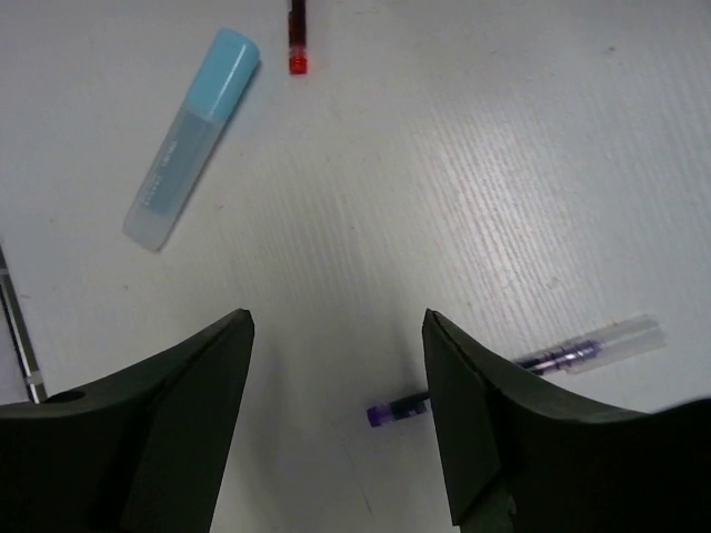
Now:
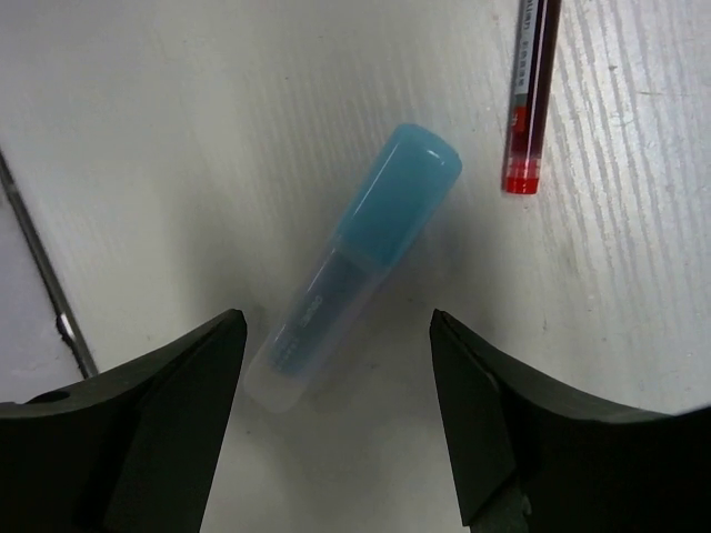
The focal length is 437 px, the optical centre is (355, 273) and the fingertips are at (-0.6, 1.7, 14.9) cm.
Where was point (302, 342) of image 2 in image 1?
[164, 179]
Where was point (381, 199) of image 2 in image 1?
[211, 72]
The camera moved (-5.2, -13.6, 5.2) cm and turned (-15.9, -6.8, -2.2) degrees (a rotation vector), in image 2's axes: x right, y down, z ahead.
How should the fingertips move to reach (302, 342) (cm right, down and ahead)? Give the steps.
In image 1: (164, 179)
Lens distortion: small
Corrected for the turn = (164, 179) rotated by (15.9, 6.8, 2.2) degrees = (213, 41)
Parallax in y = 41 - 342 = -301 px
Pixels from centre = 41 - 273 = -232 px
Depth = (focal length * move down - pixels from centre * move ahead) / parallax = (437 * (-13.6) - (-232) * 5.2) / (-301) = (-5943.2 - (-1206.4)) / (-301) = -4736.8 / (-301) = 15.7 cm
Right of the camera = (x - centre x) * depth / focal length = (302 - 355) * 15.7 / 437 = -1.9 cm
Down from the camera = (y - centre y) * depth / focal length = (342 - 273) * 15.7 / 437 = 2.5 cm
Offset = (right, down, depth) - fingertips = (-1.9, 2.5, 15.7) - (-0.6, 1.7, 14.9) = (-1.3, 0.8, 0.8) cm
Would closing now pinch that exact spot? maybe
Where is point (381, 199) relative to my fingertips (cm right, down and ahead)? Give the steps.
In image 1: (211, 72)
Lens distortion: small
Corrected for the turn = (211, 72) rotated by (15.9, 6.8, 2.2) degrees = (256, -96)
Parallax in y = -96 - 199 = -295 px
Pixels from centre = -96 - 273 = -369 px
Depth = (focal length * move down - pixels from centre * move ahead) / parallax = (437 * (-13.6) - (-369) * 5.2) / (-295) = (-5943.2 - (-1918.8)) / (-295) = -4024.4 / (-295) = 13.6 cm
Right of the camera = (x - centre x) * depth / focal length = (381 - 355) * 13.6 / 437 = 0.8 cm
Down from the camera = (y - centre y) * depth / focal length = (199 - 273) * 13.6 / 437 = -2.3 cm
Offset = (right, down, depth) - fingertips = (0.8, -2.3, 13.6) - (-0.6, 1.7, 14.9) = (1.4, -4.0, -1.3) cm
Would closing now pinch that exact spot? no
